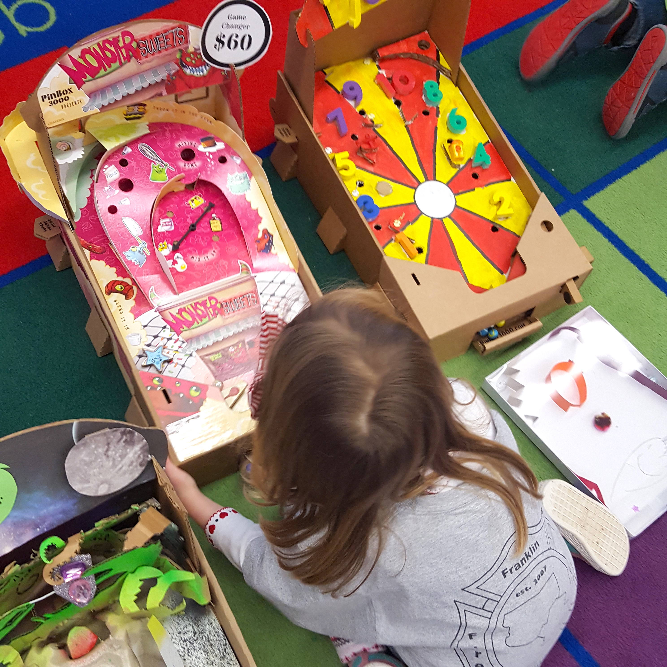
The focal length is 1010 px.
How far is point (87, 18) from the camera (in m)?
1.805
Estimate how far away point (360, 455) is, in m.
1.113
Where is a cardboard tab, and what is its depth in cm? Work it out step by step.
Position in the image: (145, 529)
Edge pixels: (123, 549), (161, 515)
Span in the image = sqrt((161 - 123)^2 + (549 - 515)^2) = 51 px
Physical span: about 6.3 cm
Distance from the camera = focal length * physical span / span in the image = 1010 * 6.3 / 51 = 124.8 cm
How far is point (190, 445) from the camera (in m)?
1.438
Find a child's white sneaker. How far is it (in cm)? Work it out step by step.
Position in the image: (587, 526)
Edge pixels: (545, 480), (624, 569)
Span in the image = sqrt((624 - 545)^2 + (569 - 480)^2) = 119 px
Physical span: about 18.4 cm
Distance from the camera = focal length * physical span / span in the image = 1010 * 18.4 / 119 = 156.2 cm
